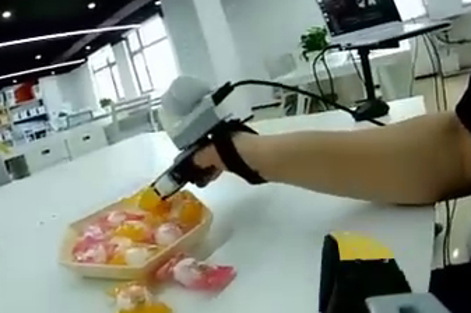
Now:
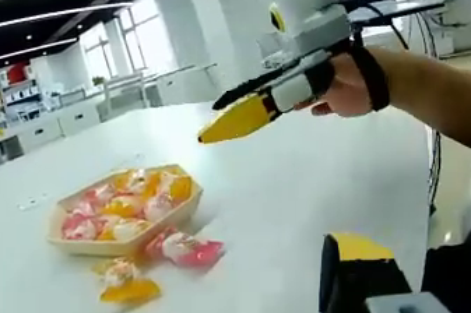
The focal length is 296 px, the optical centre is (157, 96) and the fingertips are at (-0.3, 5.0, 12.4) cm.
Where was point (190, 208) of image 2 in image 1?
[201, 234]
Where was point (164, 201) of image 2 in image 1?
[174, 227]
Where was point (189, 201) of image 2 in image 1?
[199, 227]
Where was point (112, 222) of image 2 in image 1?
[123, 247]
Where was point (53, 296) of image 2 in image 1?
out of view
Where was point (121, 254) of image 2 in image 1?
[133, 278]
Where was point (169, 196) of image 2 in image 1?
[180, 221]
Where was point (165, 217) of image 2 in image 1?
[176, 242]
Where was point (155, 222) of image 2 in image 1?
[167, 248]
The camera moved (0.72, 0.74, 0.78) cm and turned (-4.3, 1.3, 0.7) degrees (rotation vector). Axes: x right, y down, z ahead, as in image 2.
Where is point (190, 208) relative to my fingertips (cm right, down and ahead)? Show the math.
In image 1: (201, 234)
Lens distortion: too large to triangulate
Depth ~ 32.1 cm
Right of the camera ~ 3.8 cm
Down from the camera ~ 12.9 cm
From the fingertips = (right, down, depth) - fingertips = (3.8, 12.9, 32.1) - (-0.3, 5.0, 12.4) = (4.1, 7.9, 19.7) cm
Is that point where the fingertips would close? no
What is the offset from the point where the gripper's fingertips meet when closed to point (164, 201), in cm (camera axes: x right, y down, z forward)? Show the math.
In image 1: (174, 227)
Lens distortion: too large to triangulate
Depth ~ 33.6 cm
Right of the camera ~ 0.8 cm
Down from the camera ~ 12.5 cm
From the fingertips = (right, down, depth) - fingertips = (0.8, 12.5, 33.6) - (-0.3, 5.0, 12.4) = (1.1, 7.5, 21.2) cm
Is that point where the fingertips would close? no
